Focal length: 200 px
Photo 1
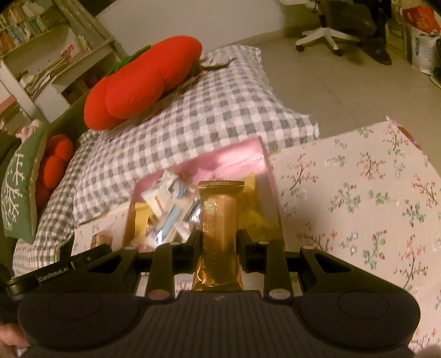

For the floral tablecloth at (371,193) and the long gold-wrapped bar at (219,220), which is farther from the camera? the floral tablecloth
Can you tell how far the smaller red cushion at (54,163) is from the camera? about 51.9cm
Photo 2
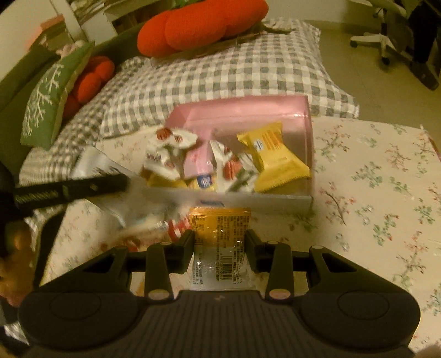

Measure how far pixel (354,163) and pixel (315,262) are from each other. about 25.1cm
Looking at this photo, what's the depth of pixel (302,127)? about 31.0cm
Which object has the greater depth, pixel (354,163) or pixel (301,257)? pixel (354,163)
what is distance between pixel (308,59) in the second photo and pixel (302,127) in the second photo about 16.9cm
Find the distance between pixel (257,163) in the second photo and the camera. about 26.9cm
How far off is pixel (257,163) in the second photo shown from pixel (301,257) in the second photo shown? about 19.7cm
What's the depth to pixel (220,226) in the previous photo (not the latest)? about 13.1cm
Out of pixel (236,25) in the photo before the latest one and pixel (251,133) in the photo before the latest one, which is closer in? pixel (251,133) in the photo before the latest one
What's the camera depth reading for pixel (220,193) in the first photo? about 13.6cm
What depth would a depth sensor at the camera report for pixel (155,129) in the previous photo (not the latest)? about 39.9cm
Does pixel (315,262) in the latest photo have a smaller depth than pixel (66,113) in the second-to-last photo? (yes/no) yes
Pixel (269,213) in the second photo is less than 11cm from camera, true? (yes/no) no
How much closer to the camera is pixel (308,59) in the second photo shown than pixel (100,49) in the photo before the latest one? 92.7cm
